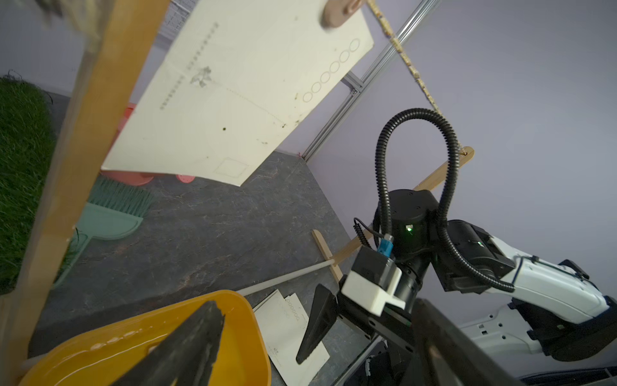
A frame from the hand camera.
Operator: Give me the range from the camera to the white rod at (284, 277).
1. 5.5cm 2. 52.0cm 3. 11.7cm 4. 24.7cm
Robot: 2. 52.0cm
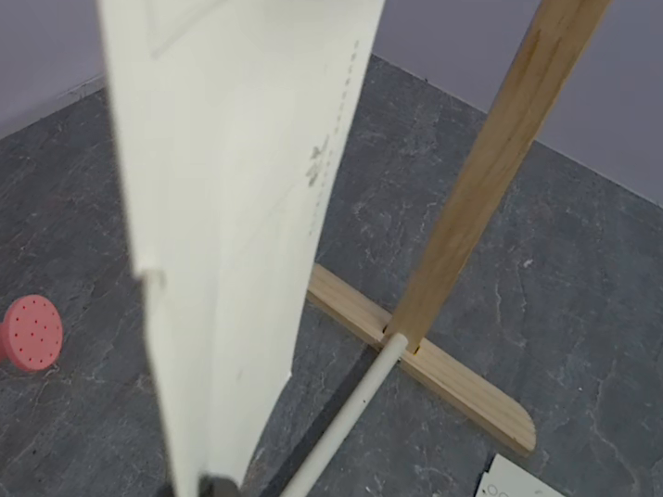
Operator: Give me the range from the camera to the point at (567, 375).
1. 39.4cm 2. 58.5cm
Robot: 2. 58.5cm
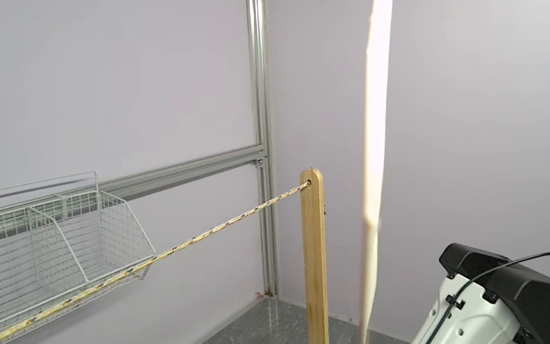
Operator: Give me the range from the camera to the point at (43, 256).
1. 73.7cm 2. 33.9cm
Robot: 1. 73.7cm
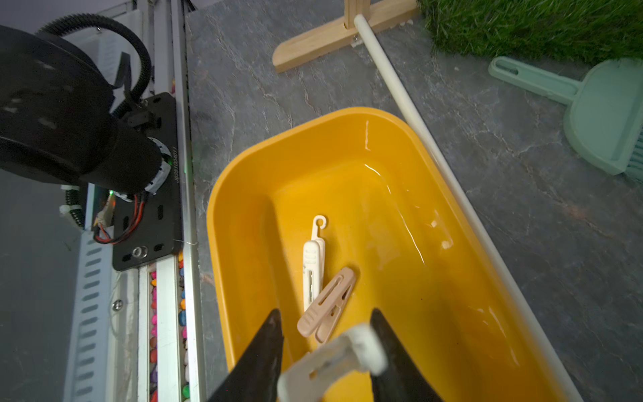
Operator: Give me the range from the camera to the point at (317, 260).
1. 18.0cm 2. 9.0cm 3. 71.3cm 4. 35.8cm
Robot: 1. 18.0cm
